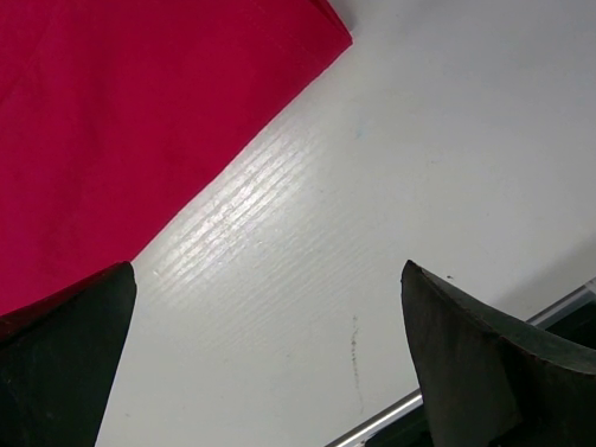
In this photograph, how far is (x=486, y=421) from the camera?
8.9cm

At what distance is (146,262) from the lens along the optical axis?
0.27m

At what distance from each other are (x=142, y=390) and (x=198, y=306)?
95 millimetres

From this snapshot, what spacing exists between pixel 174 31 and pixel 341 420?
0.959 ft

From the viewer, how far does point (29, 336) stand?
0.09m

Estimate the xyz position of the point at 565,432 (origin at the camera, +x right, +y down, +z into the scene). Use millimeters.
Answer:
(36, 28, 64)

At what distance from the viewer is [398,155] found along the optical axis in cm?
24.0

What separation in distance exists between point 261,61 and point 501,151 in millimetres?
130

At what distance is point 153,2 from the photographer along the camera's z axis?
19.7 cm

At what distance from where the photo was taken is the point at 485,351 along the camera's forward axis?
0.09 m

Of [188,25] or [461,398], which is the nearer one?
[461,398]

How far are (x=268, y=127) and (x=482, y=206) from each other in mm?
125

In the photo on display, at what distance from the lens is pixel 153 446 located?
1.208ft

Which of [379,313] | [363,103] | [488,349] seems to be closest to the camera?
[488,349]

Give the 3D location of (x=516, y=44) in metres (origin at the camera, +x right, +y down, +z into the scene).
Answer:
(0.099, -0.081, 0.212)

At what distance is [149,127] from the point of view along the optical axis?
0.745 feet

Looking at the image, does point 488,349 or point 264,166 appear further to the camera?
point 264,166

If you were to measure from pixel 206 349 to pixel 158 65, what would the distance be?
0.19 m

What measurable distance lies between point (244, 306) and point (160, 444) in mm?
164

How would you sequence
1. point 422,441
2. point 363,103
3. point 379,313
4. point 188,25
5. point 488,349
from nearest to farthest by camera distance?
point 488,349
point 188,25
point 363,103
point 379,313
point 422,441

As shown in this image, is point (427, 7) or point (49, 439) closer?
point (49, 439)

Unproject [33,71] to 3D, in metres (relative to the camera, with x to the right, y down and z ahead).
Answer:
(-0.123, -0.071, 0.210)

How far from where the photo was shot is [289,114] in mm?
227
